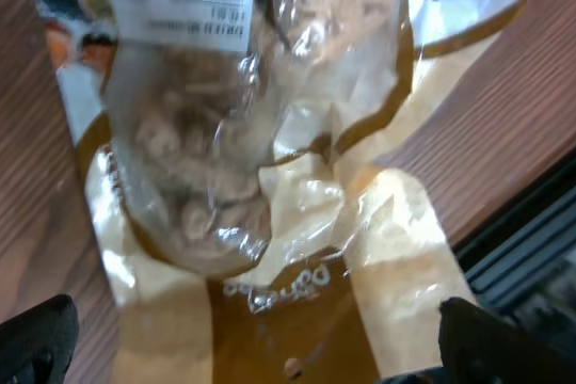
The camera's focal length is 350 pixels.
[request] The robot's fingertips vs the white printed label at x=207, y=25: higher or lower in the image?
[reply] lower
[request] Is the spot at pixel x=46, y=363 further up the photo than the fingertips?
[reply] no
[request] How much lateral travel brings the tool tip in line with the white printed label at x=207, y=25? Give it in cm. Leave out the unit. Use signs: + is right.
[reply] -1.2
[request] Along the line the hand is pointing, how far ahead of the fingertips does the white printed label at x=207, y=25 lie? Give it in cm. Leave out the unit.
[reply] 3.0
